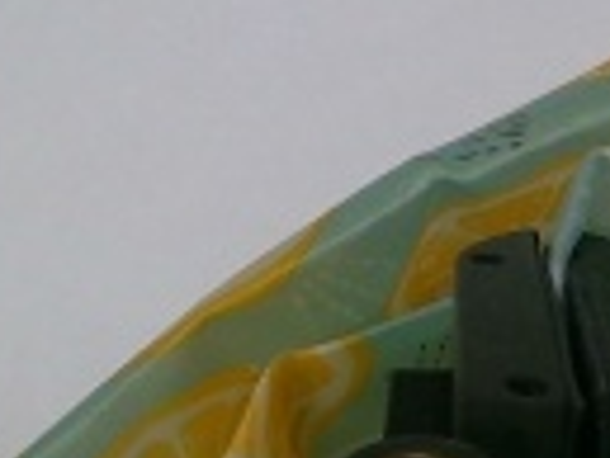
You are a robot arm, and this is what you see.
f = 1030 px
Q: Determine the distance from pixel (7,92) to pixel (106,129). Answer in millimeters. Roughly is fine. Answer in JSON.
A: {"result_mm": 26}
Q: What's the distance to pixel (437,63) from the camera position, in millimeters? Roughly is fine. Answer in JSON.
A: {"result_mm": 200}
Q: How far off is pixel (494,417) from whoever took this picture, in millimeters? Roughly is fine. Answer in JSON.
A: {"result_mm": 81}
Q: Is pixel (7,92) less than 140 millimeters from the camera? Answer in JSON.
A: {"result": false}
